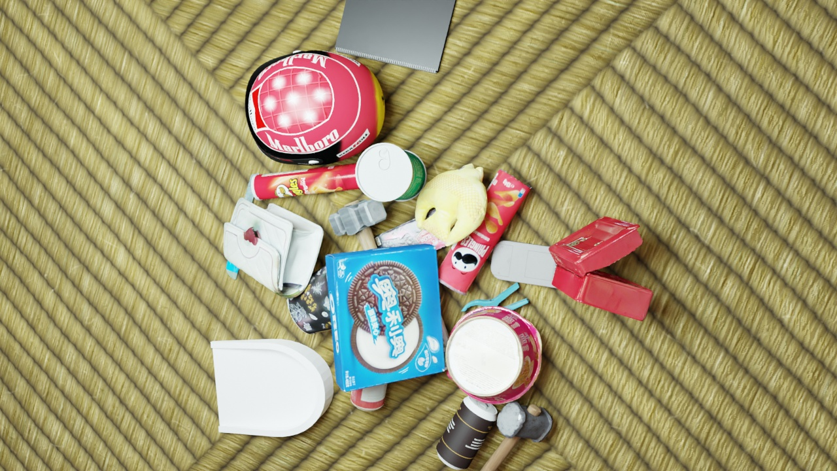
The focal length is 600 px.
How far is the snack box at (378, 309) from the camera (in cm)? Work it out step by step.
Opposite edges: (379, 248), (391, 383)
Physical span parallel to the image plane ~ 24.1 cm
Apparent span = sqrt((391 - 379)**2 + (383 - 248)**2) = 136 px
Distance = focal length * physical span / apparent span = 600 * 24.1 / 136 = 106.3 cm
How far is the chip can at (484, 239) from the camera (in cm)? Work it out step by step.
Opposite edges: (516, 178), (448, 288)
Physical span parallel to the image plane ~ 23.8 cm
Apparent span = sqrt((516 - 448)**2 + (288 - 178)**2) = 129 px
Distance = focal length * physical span / apparent span = 600 * 23.8 / 129 = 110.7 cm
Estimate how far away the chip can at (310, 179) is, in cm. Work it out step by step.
Opposite edges: (251, 188), (356, 176)
Physical span parallel to the image plane ~ 20.5 cm
Apparent span = sqrt((356 - 251)**2 + (188 - 176)**2) = 106 px
Distance = focal length * physical span / apparent span = 600 * 20.5 / 106 = 116.0 cm
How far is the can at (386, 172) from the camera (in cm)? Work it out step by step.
Opposite edges: (355, 172), (426, 172)
Physical span parallel to the image plane ~ 13.0 cm
Apparent span = 426 - 355 = 71 px
Distance = focal length * physical span / apparent span = 600 * 13.0 / 71 = 109.9 cm
